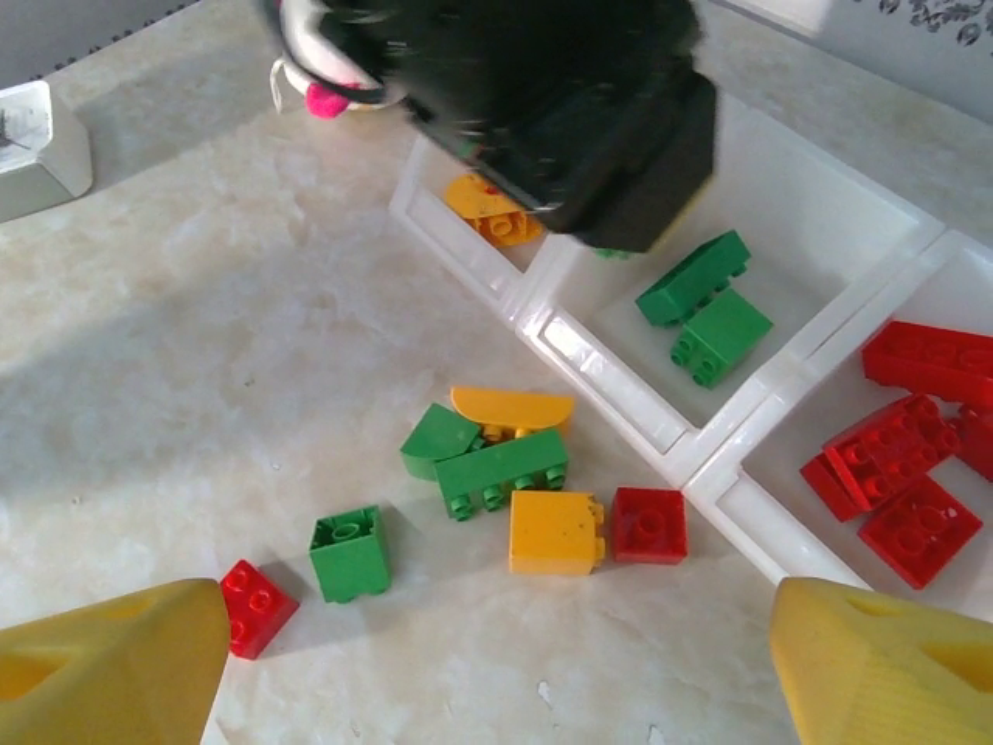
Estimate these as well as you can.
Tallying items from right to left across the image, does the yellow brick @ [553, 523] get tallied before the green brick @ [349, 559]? yes
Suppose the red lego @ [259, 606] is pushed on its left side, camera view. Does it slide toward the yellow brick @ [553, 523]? yes
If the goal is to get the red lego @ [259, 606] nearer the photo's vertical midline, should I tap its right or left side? left
